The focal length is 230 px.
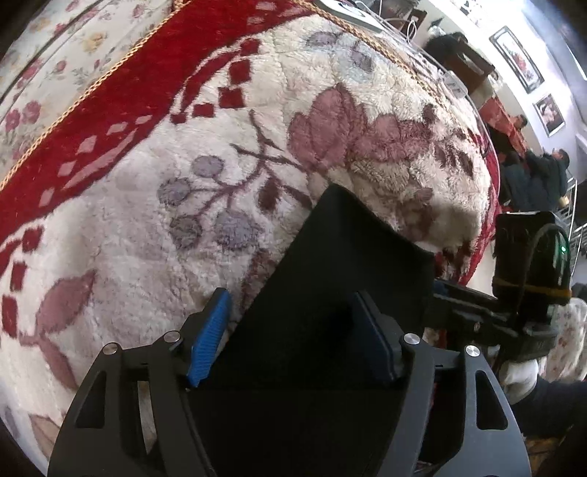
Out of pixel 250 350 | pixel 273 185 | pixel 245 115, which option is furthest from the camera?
pixel 245 115

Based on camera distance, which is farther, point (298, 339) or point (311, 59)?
point (311, 59)

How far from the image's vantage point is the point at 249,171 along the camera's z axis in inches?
6.40

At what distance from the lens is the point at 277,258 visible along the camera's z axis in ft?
0.446

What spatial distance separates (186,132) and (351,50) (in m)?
0.170

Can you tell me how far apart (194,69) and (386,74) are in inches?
7.46

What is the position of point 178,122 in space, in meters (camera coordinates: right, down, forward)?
(-0.101, -0.106, 0.165)

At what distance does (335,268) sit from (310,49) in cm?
19.3

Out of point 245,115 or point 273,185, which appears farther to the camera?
point 245,115

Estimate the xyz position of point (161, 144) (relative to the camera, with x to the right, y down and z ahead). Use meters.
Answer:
(-0.102, -0.076, 0.145)

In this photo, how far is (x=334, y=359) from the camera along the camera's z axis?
0.100 meters

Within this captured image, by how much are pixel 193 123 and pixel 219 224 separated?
11.2 cm

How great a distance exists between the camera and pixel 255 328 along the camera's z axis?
10.1 cm

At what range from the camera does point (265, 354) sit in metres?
0.095

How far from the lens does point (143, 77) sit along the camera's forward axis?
153mm

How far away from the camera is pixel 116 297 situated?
8.9 cm

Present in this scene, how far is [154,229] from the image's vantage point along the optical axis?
11.5 cm

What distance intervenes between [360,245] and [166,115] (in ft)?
0.662

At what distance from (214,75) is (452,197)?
10.43 inches

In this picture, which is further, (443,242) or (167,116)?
(443,242)

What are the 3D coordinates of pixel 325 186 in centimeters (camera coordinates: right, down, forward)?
(2.9, -4.6, 18.7)

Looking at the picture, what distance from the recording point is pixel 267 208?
152mm

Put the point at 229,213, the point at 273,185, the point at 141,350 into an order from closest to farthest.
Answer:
the point at 141,350
the point at 229,213
the point at 273,185
